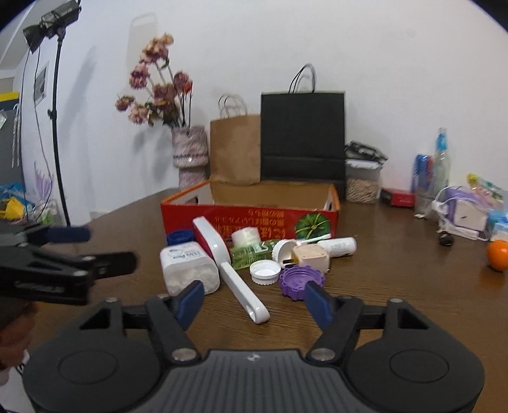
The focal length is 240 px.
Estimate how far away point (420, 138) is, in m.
0.589
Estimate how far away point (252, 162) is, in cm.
73.6
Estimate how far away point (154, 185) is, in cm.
101.0
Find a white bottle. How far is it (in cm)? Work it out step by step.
Pixel: (186, 263)
Opposite edges: (163, 274), (215, 264)
Size in the image = sqrt((215 - 163)**2 + (274 - 264)**2) = 53 px
True size ~ 6.5 cm
Depth = focal length * true size / size in the image = 240 * 6.5 / 53 = 29.4 cm
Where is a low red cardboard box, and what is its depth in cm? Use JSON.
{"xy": [283, 210], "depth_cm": 37.3}
